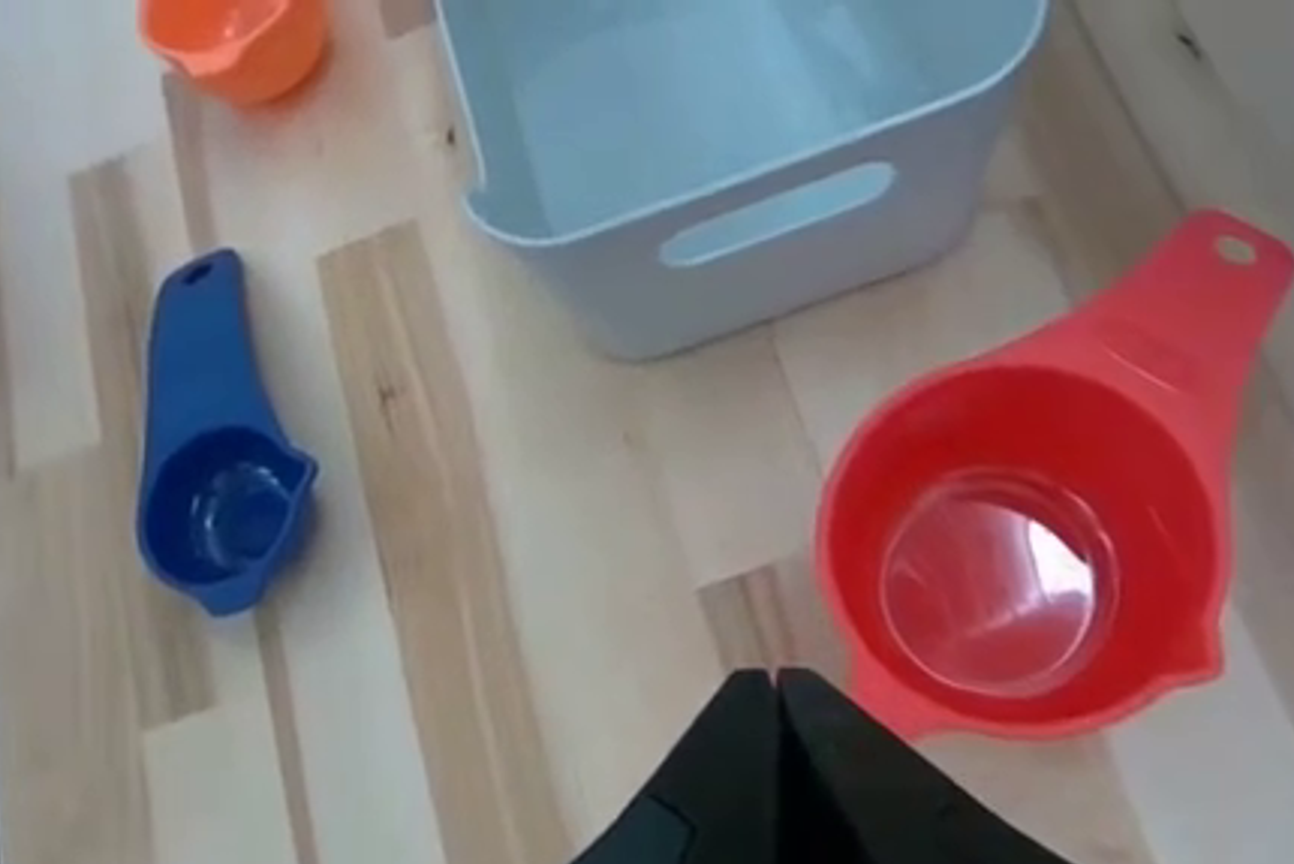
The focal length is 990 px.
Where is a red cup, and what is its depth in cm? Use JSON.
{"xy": [1021, 516], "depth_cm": 25.5}
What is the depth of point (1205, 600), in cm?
20.1
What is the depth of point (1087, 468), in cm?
23.8
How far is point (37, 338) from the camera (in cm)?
34.5
